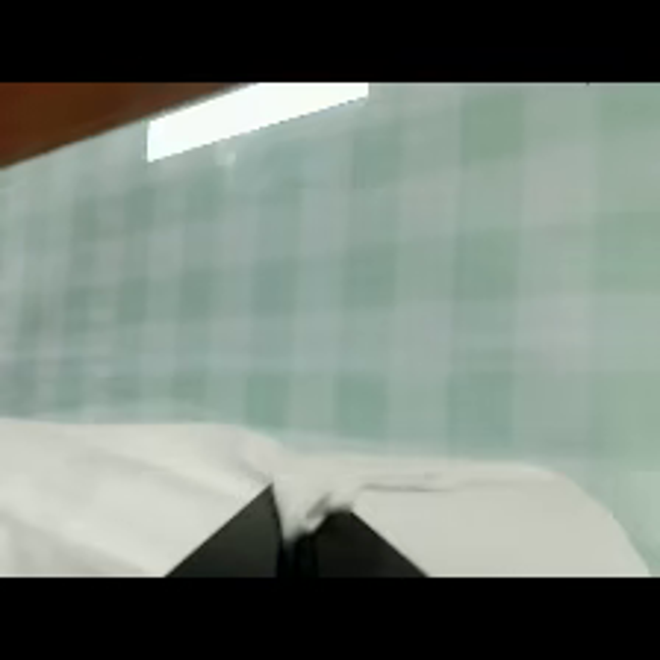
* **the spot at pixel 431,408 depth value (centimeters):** 41.0
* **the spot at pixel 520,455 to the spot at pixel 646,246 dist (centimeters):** 12.9
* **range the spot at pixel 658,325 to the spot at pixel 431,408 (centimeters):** 12.9
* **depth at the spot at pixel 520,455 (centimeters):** 37.5
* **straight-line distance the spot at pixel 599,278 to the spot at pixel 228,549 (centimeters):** 30.1
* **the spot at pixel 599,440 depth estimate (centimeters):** 35.2
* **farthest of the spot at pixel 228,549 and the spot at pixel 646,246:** spot at pixel 646,246
